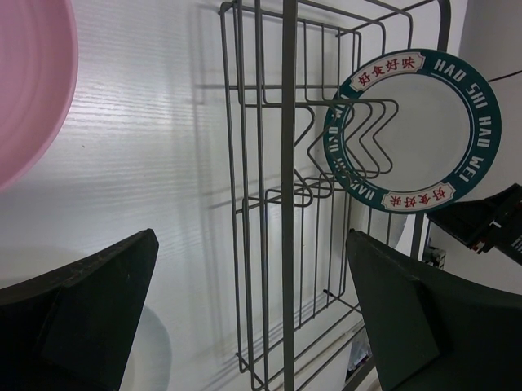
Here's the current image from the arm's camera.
Is the gap between the fingertips and the dish rack at (292, 213) smaller than 3 centimetres?
A) Yes
B) No

B) No

Distance from the end of the fingers to the pink plate at (38, 40), please.
A) 16.5 centimetres
B) 57.2 centimetres
C) 30.7 centimetres

A) 16.5 centimetres

